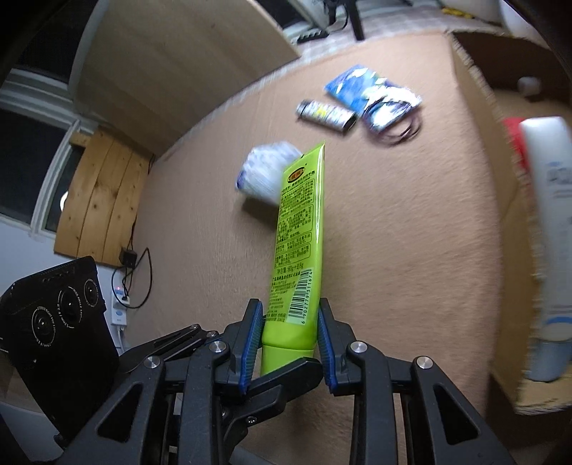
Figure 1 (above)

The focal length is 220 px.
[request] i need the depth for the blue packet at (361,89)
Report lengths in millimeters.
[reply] about 183 mm
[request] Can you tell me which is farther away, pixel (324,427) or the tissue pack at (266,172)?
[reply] the tissue pack at (266,172)
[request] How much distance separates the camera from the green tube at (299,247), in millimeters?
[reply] about 121 mm
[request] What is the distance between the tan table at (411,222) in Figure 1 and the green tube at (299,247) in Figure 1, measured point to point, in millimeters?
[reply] about 90 mm
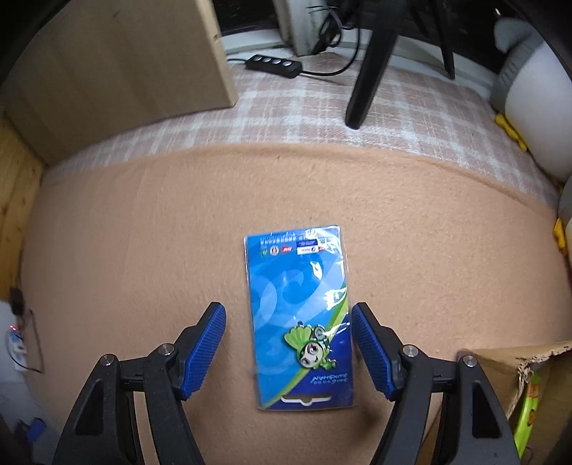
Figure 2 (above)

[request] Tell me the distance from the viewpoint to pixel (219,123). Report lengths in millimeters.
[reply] about 179 mm
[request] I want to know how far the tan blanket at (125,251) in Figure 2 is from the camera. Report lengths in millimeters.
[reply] about 162 mm
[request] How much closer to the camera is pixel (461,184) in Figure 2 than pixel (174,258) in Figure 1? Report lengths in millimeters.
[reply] 218 mm
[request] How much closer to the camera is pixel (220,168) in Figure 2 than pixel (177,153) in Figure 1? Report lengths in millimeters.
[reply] 322 mm
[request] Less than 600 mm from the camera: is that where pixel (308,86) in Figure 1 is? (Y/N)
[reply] Y
